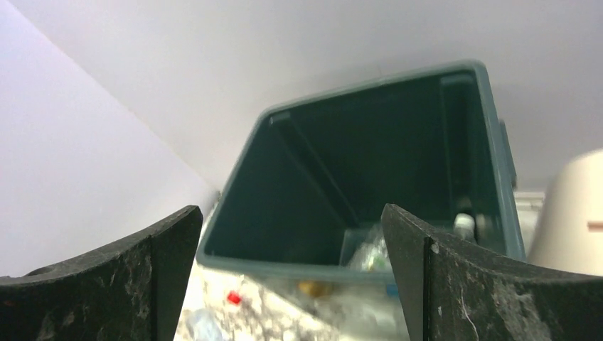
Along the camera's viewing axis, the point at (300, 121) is 49.7 cm out.
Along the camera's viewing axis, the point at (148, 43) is 59.6 cm out.
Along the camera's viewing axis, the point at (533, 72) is 40.6 cm out.
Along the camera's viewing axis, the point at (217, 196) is 104.1 cm out.
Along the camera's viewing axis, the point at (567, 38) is 36.3 cm out.
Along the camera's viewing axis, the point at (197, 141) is 82.4 cm out.
